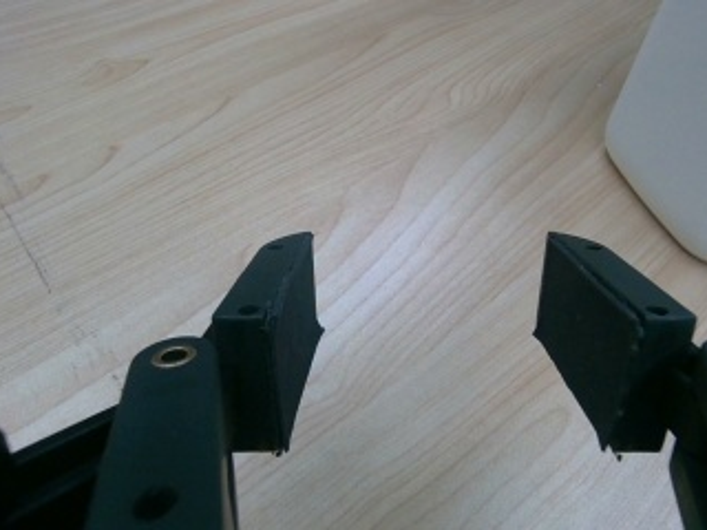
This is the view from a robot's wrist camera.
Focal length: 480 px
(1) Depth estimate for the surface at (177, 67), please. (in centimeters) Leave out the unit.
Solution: 28.7
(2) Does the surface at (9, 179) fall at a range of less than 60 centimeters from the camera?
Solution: yes
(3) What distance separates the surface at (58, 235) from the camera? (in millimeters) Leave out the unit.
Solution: 214
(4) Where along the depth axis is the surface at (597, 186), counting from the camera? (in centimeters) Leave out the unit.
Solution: 22.9
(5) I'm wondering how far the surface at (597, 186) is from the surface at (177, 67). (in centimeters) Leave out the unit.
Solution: 24.3
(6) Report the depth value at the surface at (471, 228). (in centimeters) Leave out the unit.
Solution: 21.3
